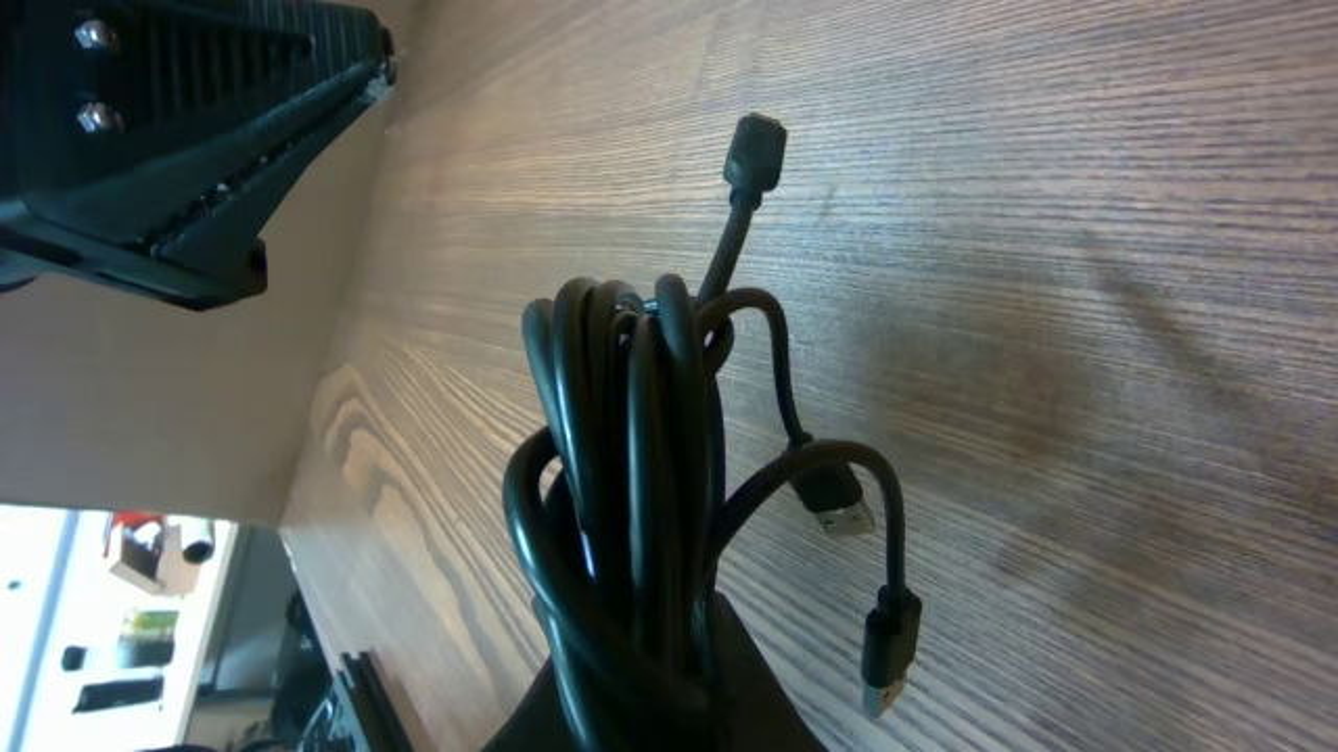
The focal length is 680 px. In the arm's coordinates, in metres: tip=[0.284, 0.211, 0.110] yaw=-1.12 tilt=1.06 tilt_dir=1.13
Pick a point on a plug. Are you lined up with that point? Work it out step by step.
Plug: at (889, 623)
Going straight down, the gripper lands at: (1022, 611)
Error right in the image ≈ -0.010 m
Error up in the image ≈ -0.002 m
Image right, in the arm's axes = (cos(yaw), sin(yaw)) = (cos(-1.12), sin(-1.12)) = (0.436, -0.900)
Image up, in the arm's axes = (-sin(yaw), cos(yaw)) = (0.900, 0.436)
Move = error right × image right + error up × image up = -0.010 × (0.436, -0.900) + (-0.002) × (0.900, 0.436) = (-0.006, 0.008) m
Target = tip + move = (0.284, 0.211) + (-0.006, 0.008) = (0.278, 0.219) m
Length of the move = √((-0.006)² + 0.008²) = 0.010 m
Lined up (within 0.02 m)? 0.010 < 0.02, so yes
